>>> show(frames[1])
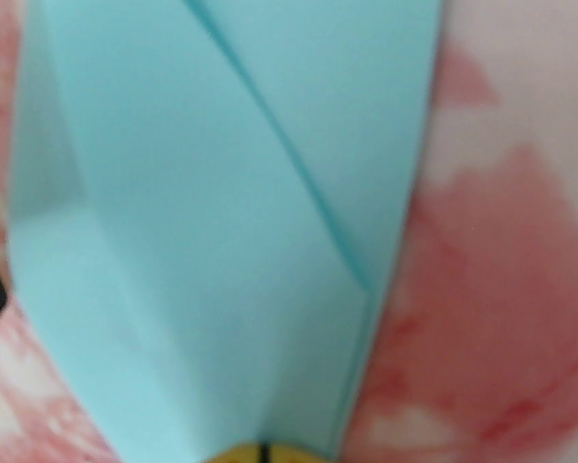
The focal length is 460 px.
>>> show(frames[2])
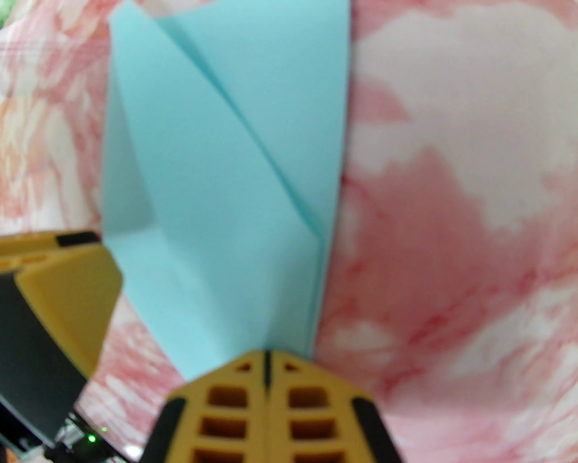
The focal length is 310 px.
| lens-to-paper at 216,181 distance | 85 mm. |
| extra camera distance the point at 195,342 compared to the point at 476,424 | 45 mm. |
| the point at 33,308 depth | 53 mm. |
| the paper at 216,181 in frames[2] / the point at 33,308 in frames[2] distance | 63 mm. |
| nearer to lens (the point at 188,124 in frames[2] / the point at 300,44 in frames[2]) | The point at 300,44 in frames[2]. |
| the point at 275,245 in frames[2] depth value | 80 mm. |
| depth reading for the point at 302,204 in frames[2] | 75 mm. |
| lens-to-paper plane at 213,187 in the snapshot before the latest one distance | 78 mm. |
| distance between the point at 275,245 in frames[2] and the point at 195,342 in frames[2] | 59 mm. |
